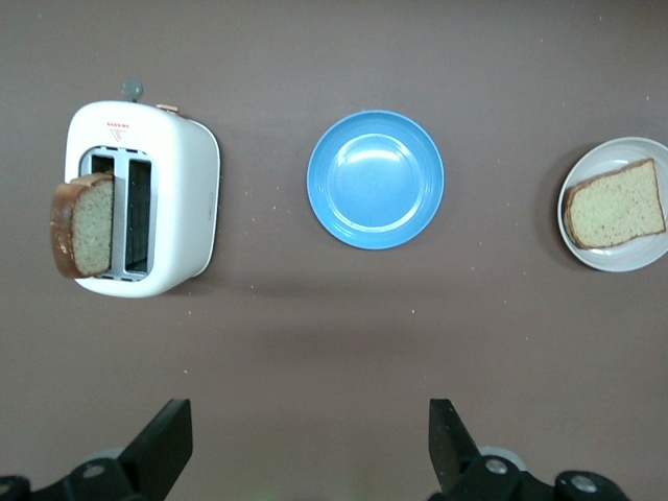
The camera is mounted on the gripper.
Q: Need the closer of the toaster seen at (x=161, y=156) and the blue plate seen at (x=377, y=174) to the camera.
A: toaster
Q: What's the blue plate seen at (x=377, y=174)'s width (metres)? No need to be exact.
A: 0.20
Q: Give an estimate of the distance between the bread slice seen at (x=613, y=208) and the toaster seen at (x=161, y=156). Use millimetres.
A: 630
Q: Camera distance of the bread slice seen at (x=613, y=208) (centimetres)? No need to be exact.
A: 60
